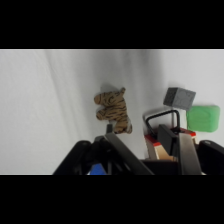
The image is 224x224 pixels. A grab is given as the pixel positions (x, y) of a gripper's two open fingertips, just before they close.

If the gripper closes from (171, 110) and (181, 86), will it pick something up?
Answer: Yes

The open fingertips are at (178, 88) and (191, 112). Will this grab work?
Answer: No

